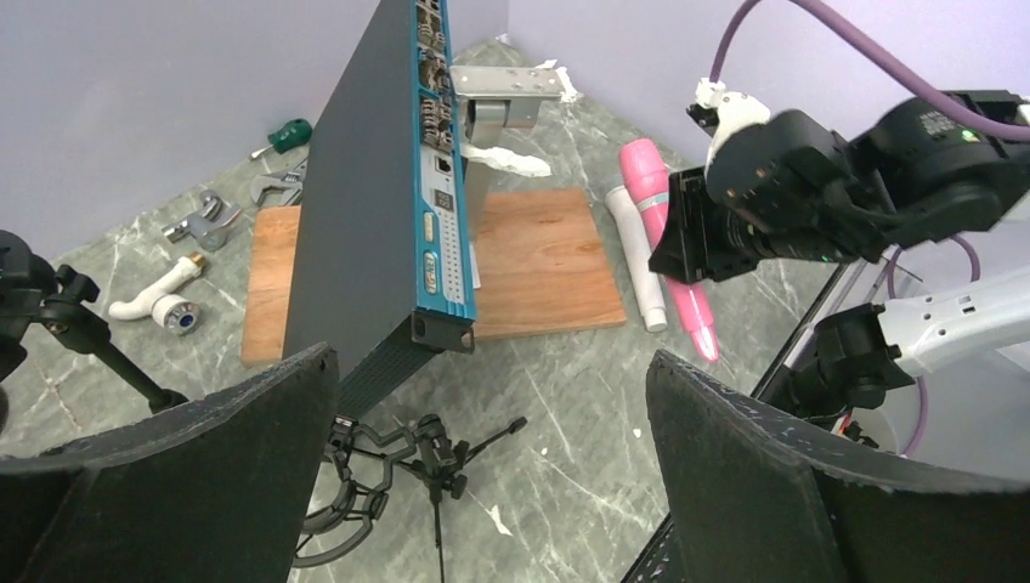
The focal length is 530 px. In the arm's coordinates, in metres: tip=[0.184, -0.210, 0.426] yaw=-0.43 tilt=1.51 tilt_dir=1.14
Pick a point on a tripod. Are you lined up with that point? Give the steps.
Tripod: pixel (44, 294)
Where the gripper would land, going straight down: (453, 573)
Gap right in the image ≈ -0.252 m
Gap up in the image ≈ 0.099 m
Image right, in the arm's axes = (cos(yaw), sin(yaw)) = (cos(-0.43), sin(-0.43)) = (0.909, -0.417)
Image up, in the arm's axes = (-sin(yaw), cos(yaw)) = (0.417, 0.909)
Move = gap right · image right + gap up · image up = -0.252 · (0.909, -0.417) + 0.099 · (0.417, 0.909) = (-0.188, 0.195) m
New position = tip + move = (0.184, -0.210) + (-0.188, 0.195) = (-0.004, -0.015) m
Distance to move = √((-0.188)² + 0.195²) = 0.271 m
Lined up (within 0.02 m)? 0.271 ≥ 0.02, so no
